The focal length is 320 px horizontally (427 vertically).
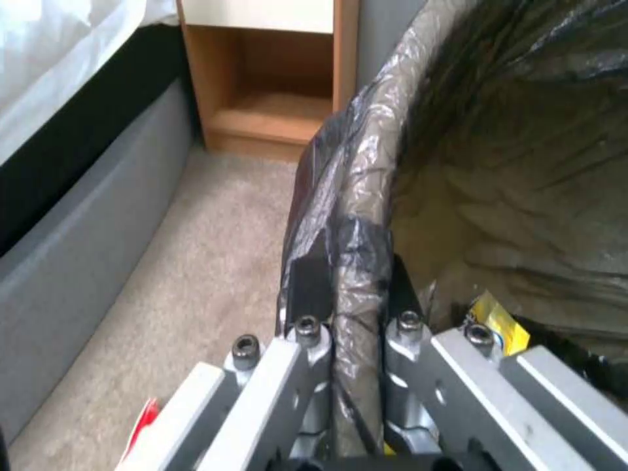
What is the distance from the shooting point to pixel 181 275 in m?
0.69

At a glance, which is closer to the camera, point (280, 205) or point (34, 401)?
point (34, 401)

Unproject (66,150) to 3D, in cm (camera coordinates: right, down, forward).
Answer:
(-40.4, -10.5, 52.0)

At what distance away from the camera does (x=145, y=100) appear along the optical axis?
693 millimetres

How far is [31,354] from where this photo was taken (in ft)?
1.61

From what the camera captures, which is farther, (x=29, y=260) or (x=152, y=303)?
(x=152, y=303)

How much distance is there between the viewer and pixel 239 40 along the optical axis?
102.4 cm

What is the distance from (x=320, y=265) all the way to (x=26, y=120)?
1.675ft

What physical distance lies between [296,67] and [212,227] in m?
0.55

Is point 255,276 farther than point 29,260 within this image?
Yes

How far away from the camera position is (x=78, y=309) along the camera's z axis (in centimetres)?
56.0

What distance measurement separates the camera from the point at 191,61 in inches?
31.82

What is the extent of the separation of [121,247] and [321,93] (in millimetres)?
676

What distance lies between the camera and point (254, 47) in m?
1.08

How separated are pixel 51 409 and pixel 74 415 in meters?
0.04

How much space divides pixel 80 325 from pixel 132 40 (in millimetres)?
418

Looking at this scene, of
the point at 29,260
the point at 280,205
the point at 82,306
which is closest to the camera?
the point at 29,260

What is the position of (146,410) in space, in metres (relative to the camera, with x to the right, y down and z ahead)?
(-0.265, 0.208, 0.504)

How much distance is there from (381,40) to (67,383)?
1.00 meters

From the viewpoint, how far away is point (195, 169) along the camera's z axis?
89.5 centimetres

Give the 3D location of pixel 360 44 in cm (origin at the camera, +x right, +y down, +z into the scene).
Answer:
(14.8, -45.1, 100.2)

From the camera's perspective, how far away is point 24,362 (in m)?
0.48

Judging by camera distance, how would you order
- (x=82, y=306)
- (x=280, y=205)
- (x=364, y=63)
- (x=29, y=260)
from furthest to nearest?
(x=364, y=63), (x=280, y=205), (x=82, y=306), (x=29, y=260)
